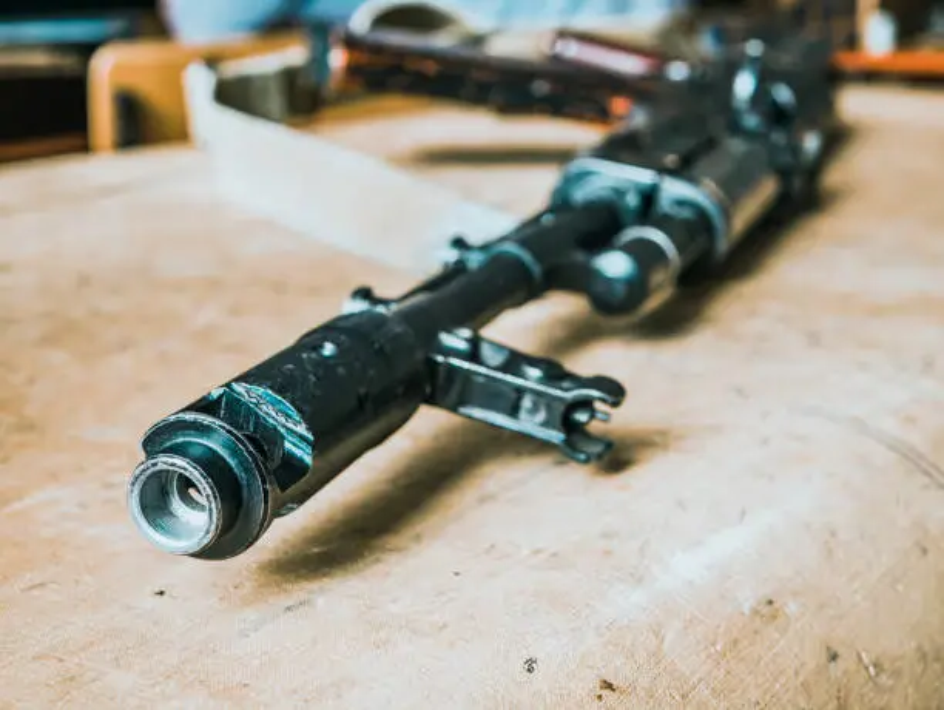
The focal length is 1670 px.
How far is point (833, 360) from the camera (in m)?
0.675
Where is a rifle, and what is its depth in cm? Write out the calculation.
Location: (431, 327)
Opposite edges: (141, 531), (832, 93)
Apparent span = sqrt((832 - 141)**2 + (531 - 93)**2) = 818 px
True span ~ 28.0 cm
Distance = focal length * true span / apparent span = 1670 * 28.0 / 818 = 57.2 cm
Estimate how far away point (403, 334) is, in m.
0.542
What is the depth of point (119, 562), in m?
0.517
